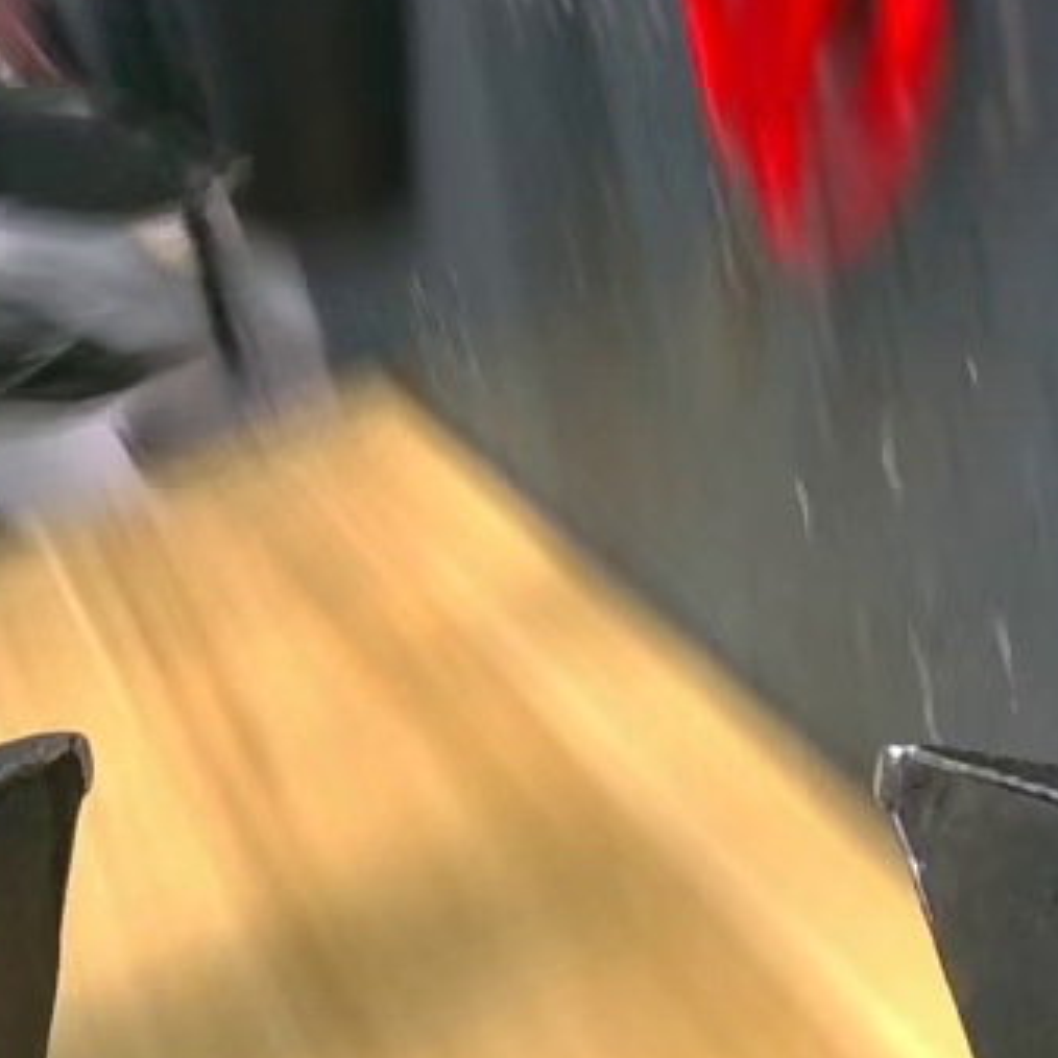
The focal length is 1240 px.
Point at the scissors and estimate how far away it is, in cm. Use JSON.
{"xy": [815, 45], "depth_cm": 26.6}
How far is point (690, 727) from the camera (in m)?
0.423
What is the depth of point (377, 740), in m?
0.440
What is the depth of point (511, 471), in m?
0.537
